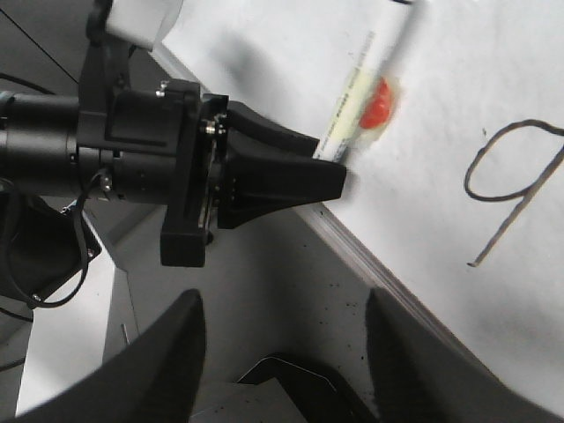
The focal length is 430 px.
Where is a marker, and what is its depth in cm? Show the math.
Location: (382, 39)
Opposite edges: (351, 72), (376, 84)
Span in pixels = sqrt((376 - 351)**2 + (84 - 72)**2) = 28 px
Actual span ~ 1.4 cm
Distance from the camera = focal length * actual span / span in pixels = 430 * 1.4 / 28 = 21.5 cm
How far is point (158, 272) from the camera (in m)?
1.41
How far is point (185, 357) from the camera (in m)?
0.10
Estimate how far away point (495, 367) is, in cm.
22.0
